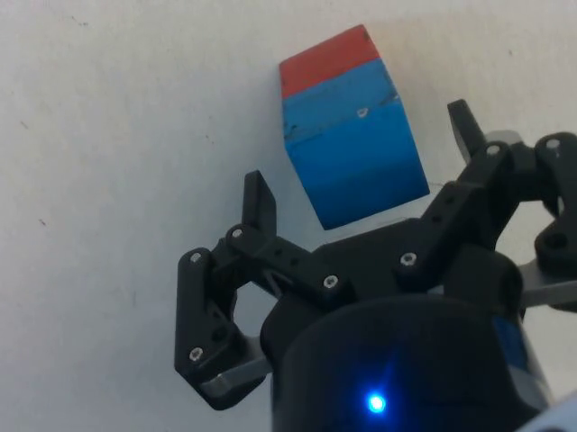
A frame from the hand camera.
- What depth does the camera see the spot at pixel (131, 187) at? Round it. Say it as you would aloud.
- Thirty-five centimetres.
- does the red cube at (326, 60) sit further than 20 centimetres away from the lens
- Yep.
- I need to know which is nearer the camera, the spot at pixel (538, 35) or the spot at pixel (94, 206).
- The spot at pixel (538, 35).
- What's the camera depth reading for the spot at pixel (238, 188)? Round it. Say it as you would aloud.
- Thirty-five centimetres.
